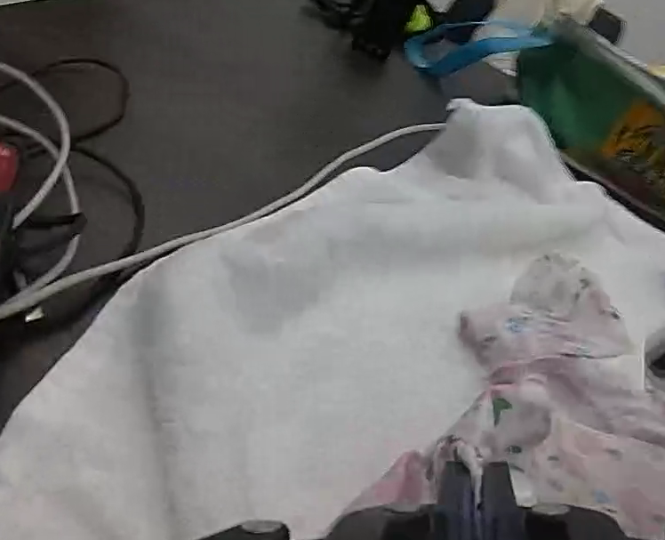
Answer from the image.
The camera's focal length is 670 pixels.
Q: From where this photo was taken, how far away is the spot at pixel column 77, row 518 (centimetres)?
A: ~17.6 cm.
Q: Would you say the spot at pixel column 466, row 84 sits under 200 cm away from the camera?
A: Yes.
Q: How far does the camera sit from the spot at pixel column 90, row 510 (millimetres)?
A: ~180 mm.
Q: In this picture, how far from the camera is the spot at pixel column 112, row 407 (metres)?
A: ~0.215 m.
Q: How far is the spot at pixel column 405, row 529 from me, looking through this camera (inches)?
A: ~3.8 in.
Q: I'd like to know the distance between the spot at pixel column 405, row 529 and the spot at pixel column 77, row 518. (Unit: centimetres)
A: ~12.2 cm.
